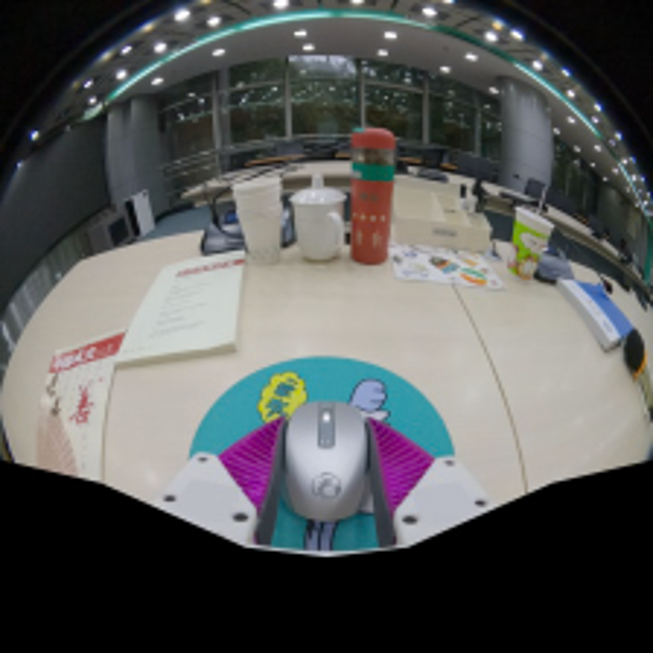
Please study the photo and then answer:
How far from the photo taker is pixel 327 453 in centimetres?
12.6

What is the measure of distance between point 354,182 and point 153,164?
521.6cm

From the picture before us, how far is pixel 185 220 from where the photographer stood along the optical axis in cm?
338.9

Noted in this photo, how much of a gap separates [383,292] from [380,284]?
0.024 m

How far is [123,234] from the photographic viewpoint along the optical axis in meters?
2.783

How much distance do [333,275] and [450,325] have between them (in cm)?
18.9

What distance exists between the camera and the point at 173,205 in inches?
163.34

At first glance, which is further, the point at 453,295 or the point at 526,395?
the point at 453,295

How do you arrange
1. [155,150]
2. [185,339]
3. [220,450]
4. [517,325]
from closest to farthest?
[220,450]
[185,339]
[517,325]
[155,150]

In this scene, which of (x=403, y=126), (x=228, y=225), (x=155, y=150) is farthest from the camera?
(x=403, y=126)

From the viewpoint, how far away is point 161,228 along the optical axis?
323.3cm

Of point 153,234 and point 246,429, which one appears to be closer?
point 246,429

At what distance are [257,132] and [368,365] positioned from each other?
5.250 m

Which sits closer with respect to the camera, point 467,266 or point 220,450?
point 220,450

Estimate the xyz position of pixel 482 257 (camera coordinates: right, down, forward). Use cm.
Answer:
(32.8, -14.3, 45.2)

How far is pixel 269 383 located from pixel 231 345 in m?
0.067

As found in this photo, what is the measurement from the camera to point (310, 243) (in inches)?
15.46

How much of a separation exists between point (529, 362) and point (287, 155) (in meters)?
4.158

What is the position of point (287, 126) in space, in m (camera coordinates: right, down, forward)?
(-0.749, -3.745, 3.656)

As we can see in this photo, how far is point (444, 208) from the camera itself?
0.473 metres

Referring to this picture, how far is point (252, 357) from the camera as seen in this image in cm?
26.7

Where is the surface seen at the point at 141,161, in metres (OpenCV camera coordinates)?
(-3.327, -2.938, 2.813)

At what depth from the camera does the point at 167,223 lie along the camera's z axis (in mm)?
3459
